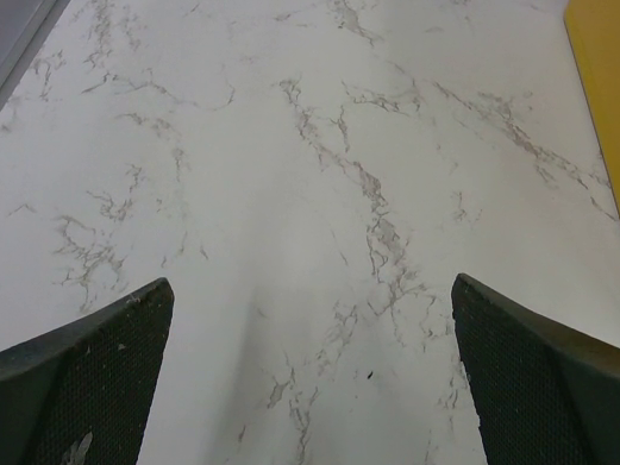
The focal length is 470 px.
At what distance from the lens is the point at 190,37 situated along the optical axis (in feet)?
1.12

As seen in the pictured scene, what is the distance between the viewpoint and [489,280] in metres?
0.23

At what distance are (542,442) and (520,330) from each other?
0.02m

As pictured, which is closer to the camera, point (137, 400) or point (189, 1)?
point (137, 400)

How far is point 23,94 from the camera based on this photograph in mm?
324

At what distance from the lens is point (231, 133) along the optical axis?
0.950 ft

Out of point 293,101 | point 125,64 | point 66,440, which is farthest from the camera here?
point 125,64

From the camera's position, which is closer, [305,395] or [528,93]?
[305,395]

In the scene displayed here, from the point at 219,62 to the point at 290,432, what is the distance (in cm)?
24.6

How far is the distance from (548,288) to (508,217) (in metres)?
0.04

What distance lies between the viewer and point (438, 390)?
20.2 cm

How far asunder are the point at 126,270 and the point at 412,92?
0.20 metres

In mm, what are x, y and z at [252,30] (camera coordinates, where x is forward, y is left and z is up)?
(339, 42, 148)

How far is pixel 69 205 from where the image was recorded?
27.2 centimetres

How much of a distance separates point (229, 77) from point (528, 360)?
10.82 inches

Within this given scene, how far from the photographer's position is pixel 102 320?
4.25 inches

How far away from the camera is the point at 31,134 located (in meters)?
0.30

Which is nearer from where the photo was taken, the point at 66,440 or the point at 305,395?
the point at 66,440

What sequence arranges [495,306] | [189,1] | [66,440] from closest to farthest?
[66,440] → [495,306] → [189,1]

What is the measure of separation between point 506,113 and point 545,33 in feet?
0.27

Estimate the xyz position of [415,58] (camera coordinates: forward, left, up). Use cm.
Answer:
(31.1, -7.1, 11.7)

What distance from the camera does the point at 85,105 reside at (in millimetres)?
314

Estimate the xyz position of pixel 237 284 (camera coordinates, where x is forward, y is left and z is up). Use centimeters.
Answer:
(23.7, 3.7, -2.6)
